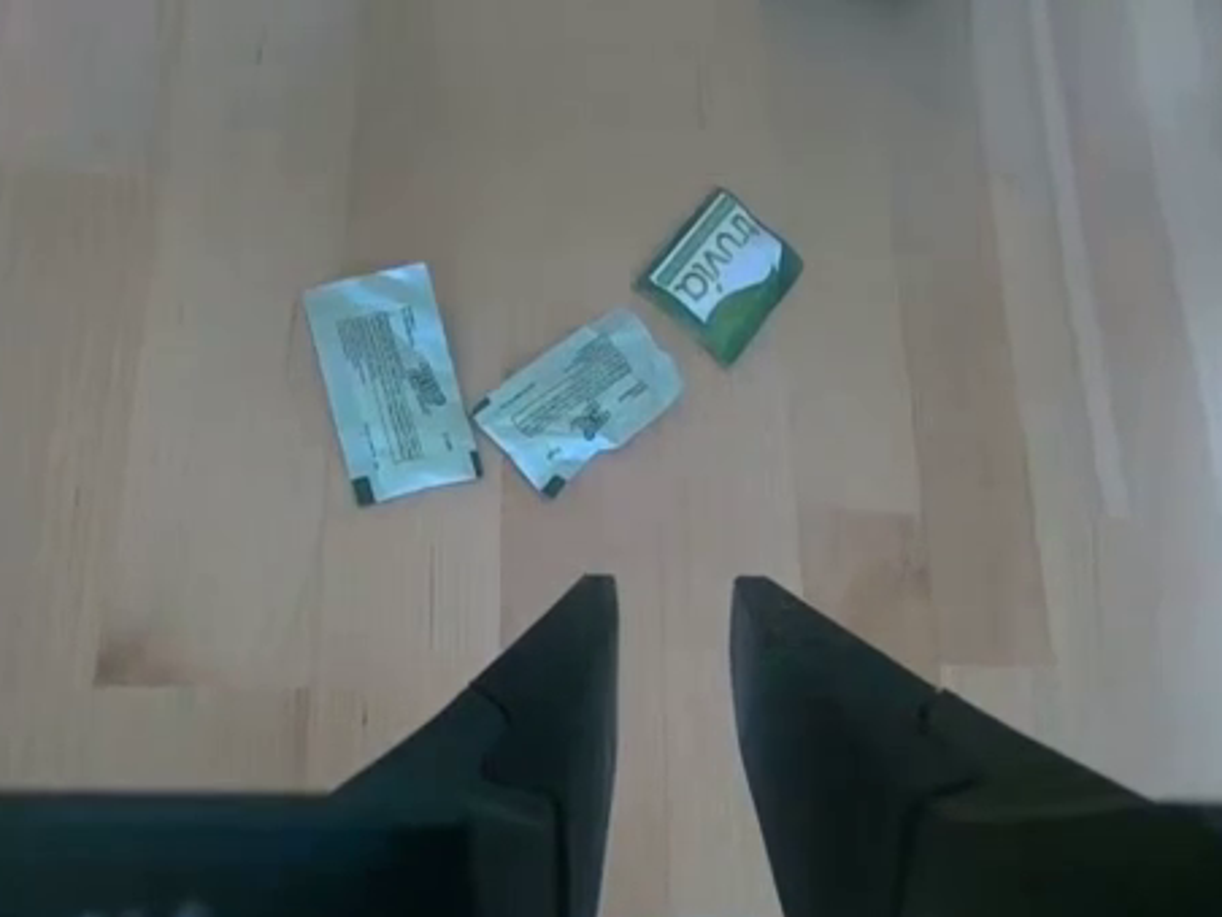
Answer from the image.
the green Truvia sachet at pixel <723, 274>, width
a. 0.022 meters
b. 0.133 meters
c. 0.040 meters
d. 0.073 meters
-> c. 0.040 meters
